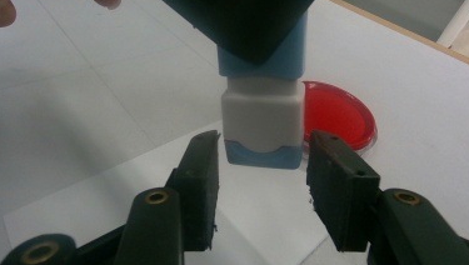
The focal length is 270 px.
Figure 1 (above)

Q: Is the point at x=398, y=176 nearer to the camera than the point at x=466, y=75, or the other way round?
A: point at x=398, y=176
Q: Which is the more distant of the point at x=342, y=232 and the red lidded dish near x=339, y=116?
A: red lidded dish near x=339, y=116
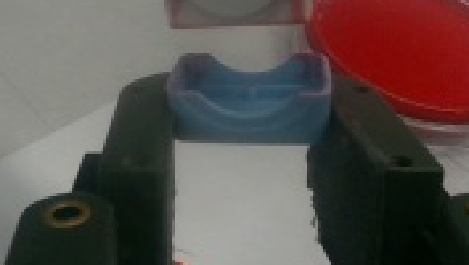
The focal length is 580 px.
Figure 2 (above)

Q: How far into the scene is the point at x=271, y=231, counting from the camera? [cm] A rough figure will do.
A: 16
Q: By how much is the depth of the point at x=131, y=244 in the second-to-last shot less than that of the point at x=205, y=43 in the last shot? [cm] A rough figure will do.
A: 15
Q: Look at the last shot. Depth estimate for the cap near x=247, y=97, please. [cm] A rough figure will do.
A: 8
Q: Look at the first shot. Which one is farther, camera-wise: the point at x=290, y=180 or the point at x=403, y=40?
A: point at x=403, y=40
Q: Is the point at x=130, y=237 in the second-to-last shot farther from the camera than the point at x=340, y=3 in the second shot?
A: No.
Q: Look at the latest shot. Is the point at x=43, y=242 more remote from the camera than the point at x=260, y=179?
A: No.
